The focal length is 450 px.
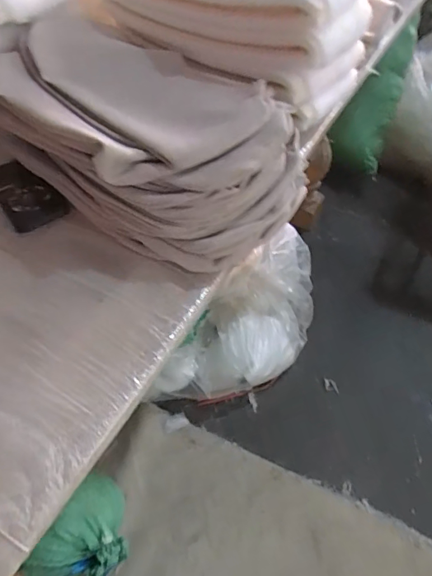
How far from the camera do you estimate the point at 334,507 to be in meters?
1.101

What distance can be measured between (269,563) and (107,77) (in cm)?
106.7

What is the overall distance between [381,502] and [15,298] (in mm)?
974

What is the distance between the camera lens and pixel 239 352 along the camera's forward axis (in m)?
1.239

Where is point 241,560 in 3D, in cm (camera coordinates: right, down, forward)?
(5.9, 61.3, 105.9)

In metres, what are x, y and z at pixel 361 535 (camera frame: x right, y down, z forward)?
(0.333, 0.562, 1.055)

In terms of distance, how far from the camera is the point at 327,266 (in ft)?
5.180

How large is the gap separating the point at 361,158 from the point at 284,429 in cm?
101.1

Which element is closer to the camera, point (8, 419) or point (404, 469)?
point (8, 419)

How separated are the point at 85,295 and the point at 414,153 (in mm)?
1423

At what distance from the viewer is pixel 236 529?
109.4 cm

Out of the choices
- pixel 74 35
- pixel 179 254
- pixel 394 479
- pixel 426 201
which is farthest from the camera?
pixel 426 201

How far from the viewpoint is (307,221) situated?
1.608 meters

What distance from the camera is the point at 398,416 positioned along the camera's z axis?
4.097 feet

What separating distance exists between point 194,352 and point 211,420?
188 millimetres

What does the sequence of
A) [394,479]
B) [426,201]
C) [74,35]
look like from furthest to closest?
[426,201], [394,479], [74,35]

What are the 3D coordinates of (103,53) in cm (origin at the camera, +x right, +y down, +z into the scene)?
(-19.4, -40.7, 75.6)

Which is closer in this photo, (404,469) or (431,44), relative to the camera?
(404,469)

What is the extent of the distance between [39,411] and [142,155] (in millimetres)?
314

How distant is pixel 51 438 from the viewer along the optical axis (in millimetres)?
479

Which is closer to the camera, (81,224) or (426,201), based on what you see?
(81,224)

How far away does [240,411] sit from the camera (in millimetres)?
1274

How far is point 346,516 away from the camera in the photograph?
1084mm
